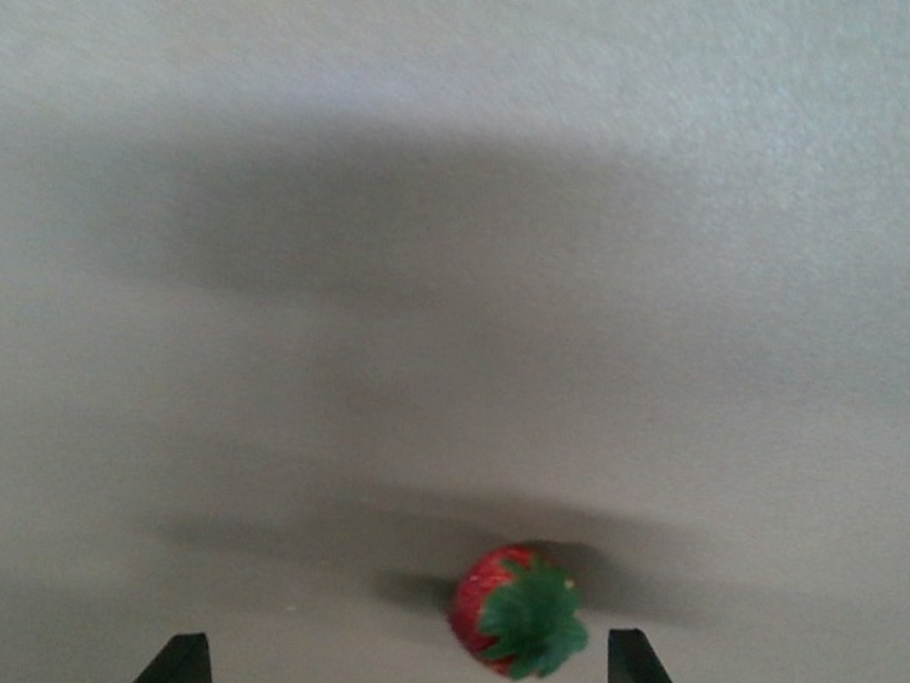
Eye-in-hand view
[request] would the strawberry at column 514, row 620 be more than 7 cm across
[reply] no
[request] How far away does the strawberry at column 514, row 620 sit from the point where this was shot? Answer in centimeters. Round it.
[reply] 16 cm
